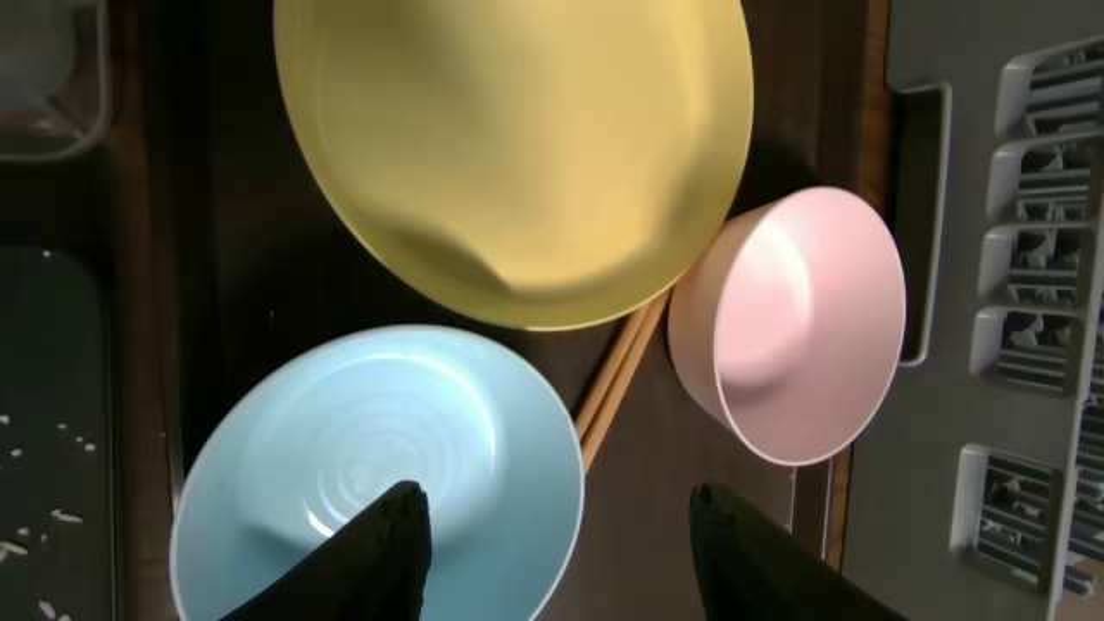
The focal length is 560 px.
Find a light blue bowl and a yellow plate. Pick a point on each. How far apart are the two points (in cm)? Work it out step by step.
Light blue bowl: pixel (411, 402), depth: about 20.5 cm
Yellow plate: pixel (523, 128), depth: about 21.5 cm
Offset in the image plane: about 11.1 cm
Depth offset = 21.5 - 20.5 = 1.0 cm
Straight-line distance = sqrt(offset in the image plane^2 + depth offset^2) = sqrt(11.1^2 + 1.0^2) = 11.1 cm
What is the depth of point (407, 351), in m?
0.195
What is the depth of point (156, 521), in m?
0.176
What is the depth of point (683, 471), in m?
0.273
